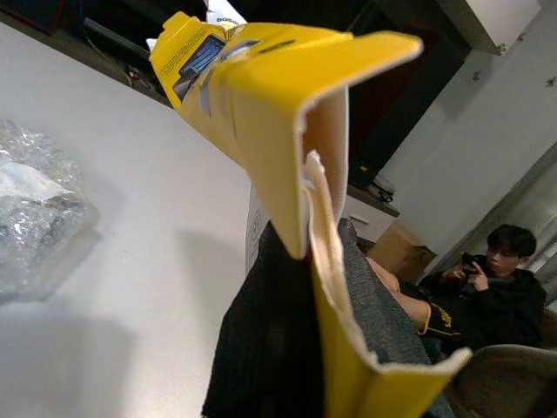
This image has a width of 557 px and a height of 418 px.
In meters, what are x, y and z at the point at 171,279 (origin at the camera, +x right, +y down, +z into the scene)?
(-0.093, 0.066, 0.306)

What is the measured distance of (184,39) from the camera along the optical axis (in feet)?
0.54

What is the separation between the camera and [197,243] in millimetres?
374

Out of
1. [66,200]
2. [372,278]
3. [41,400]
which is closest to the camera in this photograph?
[372,278]

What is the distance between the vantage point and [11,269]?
8.59 inches

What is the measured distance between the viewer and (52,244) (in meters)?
0.24

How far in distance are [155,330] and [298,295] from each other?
0.724 feet

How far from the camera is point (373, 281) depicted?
0.234ft

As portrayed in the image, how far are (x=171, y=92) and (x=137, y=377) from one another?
173 mm

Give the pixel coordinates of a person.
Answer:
(487,293)

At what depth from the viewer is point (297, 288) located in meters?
0.07

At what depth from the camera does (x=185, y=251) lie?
0.35m

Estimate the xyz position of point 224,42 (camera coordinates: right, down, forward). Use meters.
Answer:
(-0.021, -0.065, 0.140)

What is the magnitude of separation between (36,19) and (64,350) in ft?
3.81

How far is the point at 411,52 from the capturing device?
2.66 inches

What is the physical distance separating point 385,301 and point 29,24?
130.8cm

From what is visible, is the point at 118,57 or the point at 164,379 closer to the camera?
the point at 164,379

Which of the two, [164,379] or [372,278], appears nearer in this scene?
[372,278]
